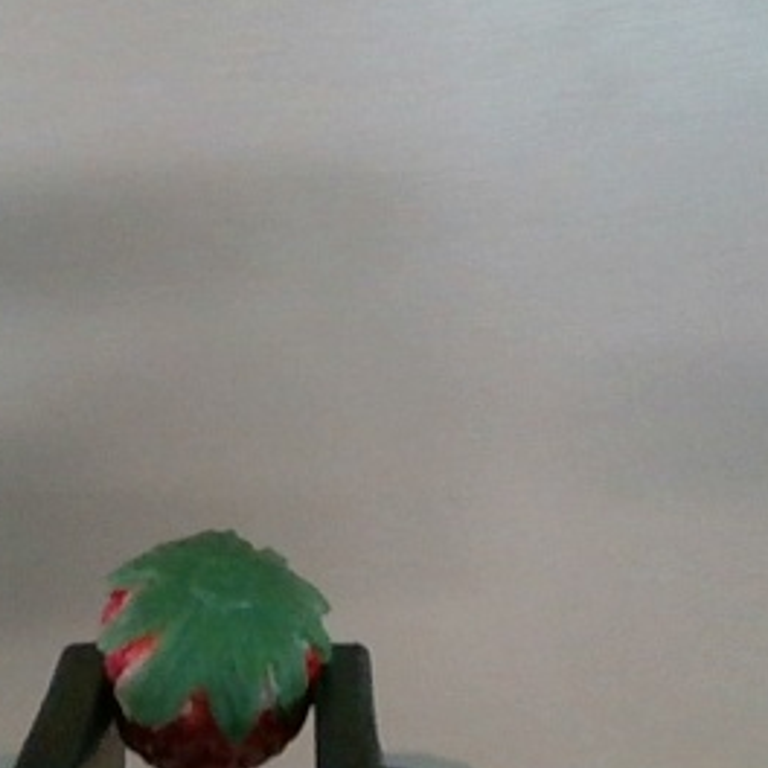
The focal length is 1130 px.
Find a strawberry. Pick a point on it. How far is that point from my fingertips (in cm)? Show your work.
Where the fingertips would meet: at (215, 702), depth ≈ 16.4 cm
Strawberry: at (213, 644), depth ≈ 14.2 cm
Forward = object depth - fingertip depth = 14.2 - 16.4 = -2.2 cm
Right of the fingertips ≈ 0.1 cm
Down from the fingertips ≈ -1.5 cm
Distance = √(forward² + right² + down²) = √((-2.2)² + 0.1² + (-1.5)²) = 2.7 cm
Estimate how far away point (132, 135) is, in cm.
28.3
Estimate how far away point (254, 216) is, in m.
0.285
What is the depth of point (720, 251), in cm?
28.2
